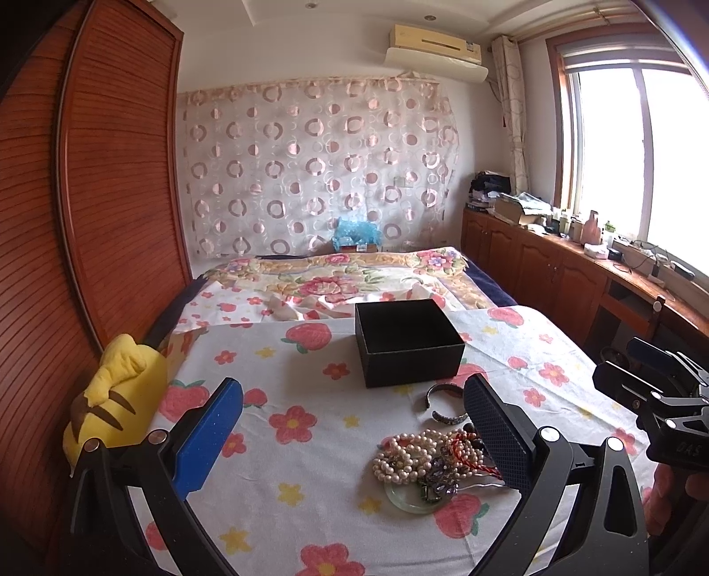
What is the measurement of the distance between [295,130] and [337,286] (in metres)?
1.376

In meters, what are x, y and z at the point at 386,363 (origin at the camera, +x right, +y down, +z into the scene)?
(0.039, 0.074, 0.318)

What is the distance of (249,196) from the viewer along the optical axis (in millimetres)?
1921

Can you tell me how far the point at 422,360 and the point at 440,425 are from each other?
0.084 meters

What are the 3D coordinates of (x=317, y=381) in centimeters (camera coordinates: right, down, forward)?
(-4.8, 10.5, 34.7)

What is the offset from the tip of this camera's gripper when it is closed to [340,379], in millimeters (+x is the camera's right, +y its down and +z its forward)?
(-17, 68, 222)

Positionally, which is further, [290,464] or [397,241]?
[397,241]

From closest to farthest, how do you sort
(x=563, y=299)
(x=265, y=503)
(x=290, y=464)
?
(x=265, y=503)
(x=290, y=464)
(x=563, y=299)

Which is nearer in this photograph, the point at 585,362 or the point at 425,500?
the point at 425,500

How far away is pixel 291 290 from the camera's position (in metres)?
1.216

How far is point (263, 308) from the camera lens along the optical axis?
1067mm

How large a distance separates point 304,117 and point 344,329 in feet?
6.378

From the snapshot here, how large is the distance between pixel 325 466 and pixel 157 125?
1.338 metres

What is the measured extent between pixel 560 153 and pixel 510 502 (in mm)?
2215

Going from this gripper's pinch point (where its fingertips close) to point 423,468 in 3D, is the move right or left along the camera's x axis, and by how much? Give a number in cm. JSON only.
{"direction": "right", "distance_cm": 6.6}

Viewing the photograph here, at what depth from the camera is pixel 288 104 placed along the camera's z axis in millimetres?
1637

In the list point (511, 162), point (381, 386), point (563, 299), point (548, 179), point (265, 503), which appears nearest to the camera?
point (265, 503)

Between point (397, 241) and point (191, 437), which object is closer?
point (191, 437)

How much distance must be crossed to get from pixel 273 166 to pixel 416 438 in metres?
2.098

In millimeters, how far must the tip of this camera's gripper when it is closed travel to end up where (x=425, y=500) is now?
174

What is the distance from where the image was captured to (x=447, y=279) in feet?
4.337

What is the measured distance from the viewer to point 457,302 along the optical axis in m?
1.109

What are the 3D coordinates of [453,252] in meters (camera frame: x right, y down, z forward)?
(0.585, -0.286, 1.513)

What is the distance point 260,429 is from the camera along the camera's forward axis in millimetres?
273

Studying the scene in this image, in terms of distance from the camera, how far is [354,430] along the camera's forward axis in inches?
10.92

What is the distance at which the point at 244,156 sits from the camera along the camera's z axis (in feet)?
5.803

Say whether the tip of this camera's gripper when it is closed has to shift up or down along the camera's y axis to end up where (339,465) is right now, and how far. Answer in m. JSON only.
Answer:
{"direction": "down", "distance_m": 0.129}
